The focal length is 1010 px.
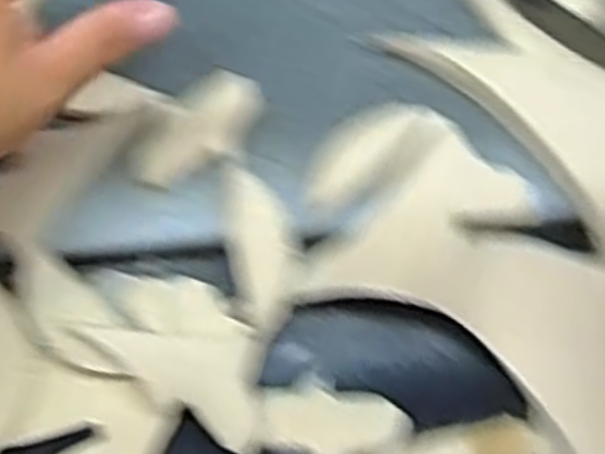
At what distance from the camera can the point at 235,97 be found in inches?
19.52

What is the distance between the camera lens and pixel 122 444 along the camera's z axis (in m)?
0.478

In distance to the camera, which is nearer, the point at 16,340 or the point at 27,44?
the point at 27,44

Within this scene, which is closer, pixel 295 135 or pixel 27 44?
pixel 27 44

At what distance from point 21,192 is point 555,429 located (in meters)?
0.277

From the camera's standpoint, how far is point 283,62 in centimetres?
54.1

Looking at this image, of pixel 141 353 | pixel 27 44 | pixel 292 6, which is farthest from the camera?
pixel 292 6

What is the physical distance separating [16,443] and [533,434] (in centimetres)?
24.3

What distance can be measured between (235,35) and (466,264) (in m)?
0.169

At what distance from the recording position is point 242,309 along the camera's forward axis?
19.26 inches

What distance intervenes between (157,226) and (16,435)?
11.7 centimetres

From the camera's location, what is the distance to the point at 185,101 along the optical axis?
0.495 metres

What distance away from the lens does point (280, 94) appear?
1.785 feet

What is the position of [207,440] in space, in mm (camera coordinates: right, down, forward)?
(-45, 99, 482)

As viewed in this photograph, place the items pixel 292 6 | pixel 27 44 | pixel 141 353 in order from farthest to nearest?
pixel 292 6 → pixel 141 353 → pixel 27 44

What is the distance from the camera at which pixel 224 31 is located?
53.6 centimetres

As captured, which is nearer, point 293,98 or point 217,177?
point 217,177

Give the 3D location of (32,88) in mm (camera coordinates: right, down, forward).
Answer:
(-97, -50, 355)

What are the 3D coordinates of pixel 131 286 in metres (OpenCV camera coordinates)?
(-0.084, 0.029, 0.493)

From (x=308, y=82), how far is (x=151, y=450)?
20.6 centimetres

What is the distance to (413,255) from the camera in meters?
0.500

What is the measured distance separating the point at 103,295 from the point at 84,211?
4.1cm

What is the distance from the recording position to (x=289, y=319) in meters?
0.508
